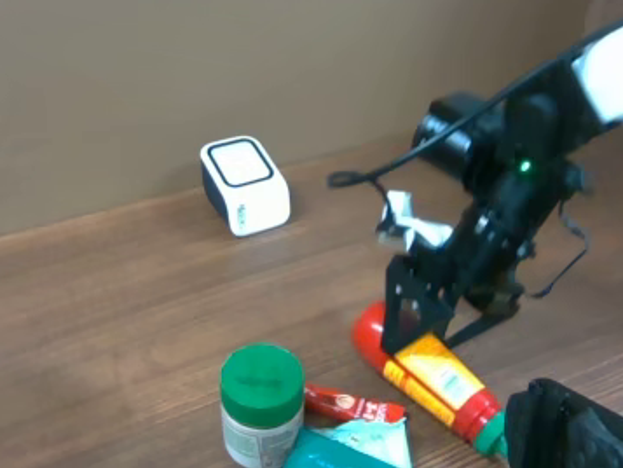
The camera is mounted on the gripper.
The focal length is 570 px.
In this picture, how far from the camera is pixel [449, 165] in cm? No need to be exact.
49 centimeters.
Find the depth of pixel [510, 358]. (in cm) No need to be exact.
58 centimeters.
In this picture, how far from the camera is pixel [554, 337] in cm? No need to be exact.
61 centimeters.
